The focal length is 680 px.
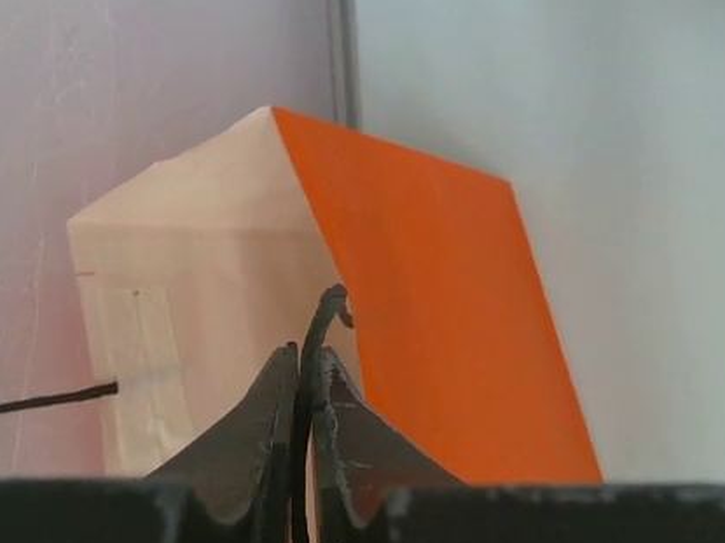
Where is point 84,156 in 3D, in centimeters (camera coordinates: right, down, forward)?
(-13.9, -5.8, 33.2)

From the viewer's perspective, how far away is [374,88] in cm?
49.9

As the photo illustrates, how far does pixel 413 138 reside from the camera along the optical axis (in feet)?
1.591

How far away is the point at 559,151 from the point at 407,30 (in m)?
0.139

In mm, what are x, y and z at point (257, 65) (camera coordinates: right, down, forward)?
(-72, -141, 463)

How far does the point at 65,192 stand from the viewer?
0.320m

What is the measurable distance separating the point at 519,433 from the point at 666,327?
13.8 cm

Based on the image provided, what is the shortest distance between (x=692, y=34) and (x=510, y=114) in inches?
4.33

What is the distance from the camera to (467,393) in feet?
0.974

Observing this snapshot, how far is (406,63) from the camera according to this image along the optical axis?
0.487m

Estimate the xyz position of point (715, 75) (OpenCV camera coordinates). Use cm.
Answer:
(19.9, -11.1, 40.1)

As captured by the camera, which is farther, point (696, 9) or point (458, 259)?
point (696, 9)

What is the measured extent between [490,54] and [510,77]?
0.022 metres

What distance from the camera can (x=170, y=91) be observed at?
38.7cm

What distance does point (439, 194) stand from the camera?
0.341m

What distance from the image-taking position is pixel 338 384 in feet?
0.390

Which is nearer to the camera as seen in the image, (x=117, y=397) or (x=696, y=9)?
(x=117, y=397)

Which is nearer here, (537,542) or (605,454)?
(537,542)

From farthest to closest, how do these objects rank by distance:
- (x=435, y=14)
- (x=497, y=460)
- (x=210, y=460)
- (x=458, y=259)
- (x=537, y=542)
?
(x=435, y=14)
(x=458, y=259)
(x=497, y=460)
(x=210, y=460)
(x=537, y=542)

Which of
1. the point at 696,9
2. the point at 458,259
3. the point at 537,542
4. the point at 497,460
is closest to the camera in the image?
the point at 537,542

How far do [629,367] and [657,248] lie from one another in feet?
0.240

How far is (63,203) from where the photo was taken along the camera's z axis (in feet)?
1.045

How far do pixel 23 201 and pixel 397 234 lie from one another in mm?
170
